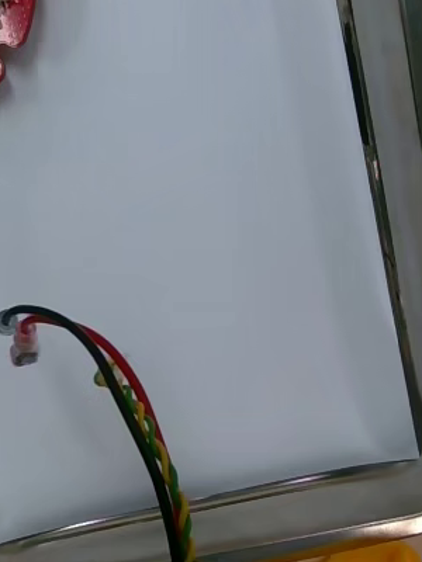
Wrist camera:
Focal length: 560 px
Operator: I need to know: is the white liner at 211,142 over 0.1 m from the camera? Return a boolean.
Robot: True
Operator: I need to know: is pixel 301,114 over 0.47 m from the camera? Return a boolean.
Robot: False
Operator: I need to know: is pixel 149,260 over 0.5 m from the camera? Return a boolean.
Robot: False
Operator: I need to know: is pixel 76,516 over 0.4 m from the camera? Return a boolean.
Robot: False
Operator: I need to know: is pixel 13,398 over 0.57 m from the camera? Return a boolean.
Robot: False
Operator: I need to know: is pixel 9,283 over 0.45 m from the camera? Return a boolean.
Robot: False
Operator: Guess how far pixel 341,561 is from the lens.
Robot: Somewhere near 0.269 m.
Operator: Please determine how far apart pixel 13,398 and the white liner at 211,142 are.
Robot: It's about 0.145 m.
